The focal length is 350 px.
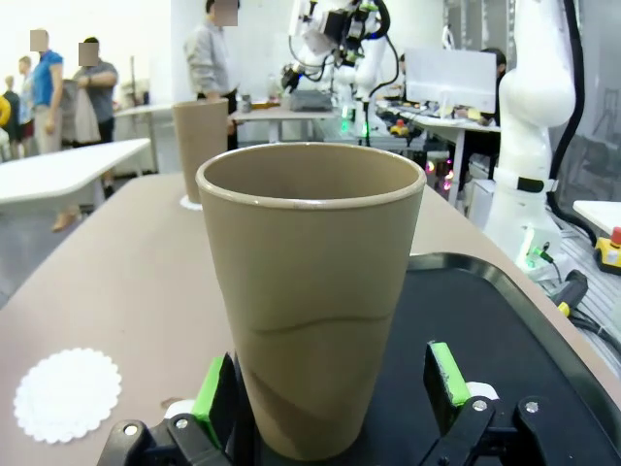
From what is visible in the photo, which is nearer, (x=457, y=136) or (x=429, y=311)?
(x=429, y=311)

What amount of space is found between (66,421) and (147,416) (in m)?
0.064

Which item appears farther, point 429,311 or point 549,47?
point 549,47

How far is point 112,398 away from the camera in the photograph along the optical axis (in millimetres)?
206

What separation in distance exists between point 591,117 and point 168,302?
3.660m

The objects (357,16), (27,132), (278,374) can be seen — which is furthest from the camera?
(27,132)

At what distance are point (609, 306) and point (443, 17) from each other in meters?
5.210

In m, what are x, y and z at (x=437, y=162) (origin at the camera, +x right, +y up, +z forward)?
(1.066, 0.640, 2.804)

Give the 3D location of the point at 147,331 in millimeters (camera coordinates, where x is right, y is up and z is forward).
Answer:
(-139, -80, 276)

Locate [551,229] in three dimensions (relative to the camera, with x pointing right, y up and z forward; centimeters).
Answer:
(48.9, 1.9, 60.2)

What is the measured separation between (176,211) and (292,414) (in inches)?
17.33

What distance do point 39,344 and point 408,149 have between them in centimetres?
199.9

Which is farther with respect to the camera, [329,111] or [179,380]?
[329,111]

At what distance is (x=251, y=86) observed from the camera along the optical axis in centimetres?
459.5

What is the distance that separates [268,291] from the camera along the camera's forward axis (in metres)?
0.112

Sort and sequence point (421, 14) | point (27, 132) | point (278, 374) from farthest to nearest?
point (421, 14)
point (27, 132)
point (278, 374)

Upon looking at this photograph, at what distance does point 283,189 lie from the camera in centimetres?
17.3

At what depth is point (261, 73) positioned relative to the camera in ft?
14.838

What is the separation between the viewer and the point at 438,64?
1.854 metres

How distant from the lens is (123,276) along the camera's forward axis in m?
0.352

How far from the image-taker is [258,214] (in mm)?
98

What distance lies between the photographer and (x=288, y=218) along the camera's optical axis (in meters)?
0.096

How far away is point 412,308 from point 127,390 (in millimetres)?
246
